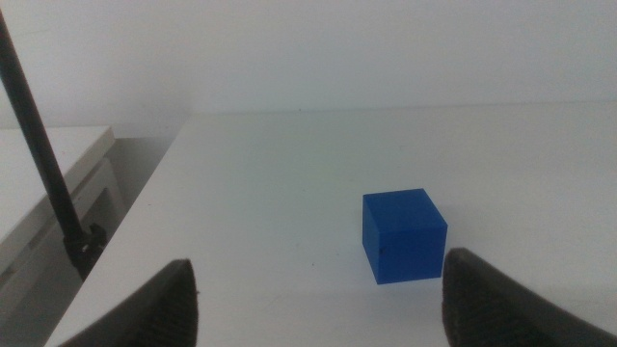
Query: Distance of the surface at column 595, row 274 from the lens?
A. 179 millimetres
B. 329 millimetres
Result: B. 329 millimetres
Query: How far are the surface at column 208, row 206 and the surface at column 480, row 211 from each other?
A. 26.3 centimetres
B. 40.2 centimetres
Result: A. 26.3 centimetres
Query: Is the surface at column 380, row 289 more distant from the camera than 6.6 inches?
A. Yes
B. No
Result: A. Yes
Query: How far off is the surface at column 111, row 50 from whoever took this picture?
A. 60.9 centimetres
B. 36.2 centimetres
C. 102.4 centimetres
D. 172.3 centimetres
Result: A. 60.9 centimetres
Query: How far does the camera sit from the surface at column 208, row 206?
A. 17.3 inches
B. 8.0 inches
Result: A. 17.3 inches
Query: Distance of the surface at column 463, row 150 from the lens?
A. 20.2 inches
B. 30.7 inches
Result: A. 20.2 inches
